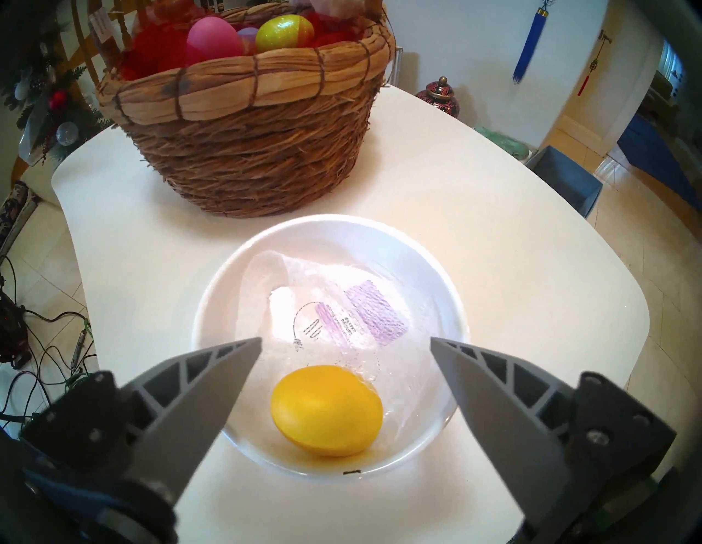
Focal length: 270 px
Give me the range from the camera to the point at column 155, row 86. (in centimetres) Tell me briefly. The range from the camera to the point at column 155, row 86 is 11.9cm.
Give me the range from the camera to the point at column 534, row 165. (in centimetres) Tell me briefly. The range from the camera to the point at column 534, row 165 is 118.4cm.
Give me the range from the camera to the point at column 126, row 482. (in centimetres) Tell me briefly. The range from the camera to the point at column 126, row 482 is 4.1cm.
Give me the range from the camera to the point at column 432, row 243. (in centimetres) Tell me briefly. The range from the camera to the point at column 432, row 243 is 22.5cm.
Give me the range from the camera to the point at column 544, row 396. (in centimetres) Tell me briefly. The range from the camera to the point at column 544, row 396 is 6.1cm.
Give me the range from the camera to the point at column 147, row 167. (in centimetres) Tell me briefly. The range from the camera to the point at column 147, row 167 is 26.9cm.
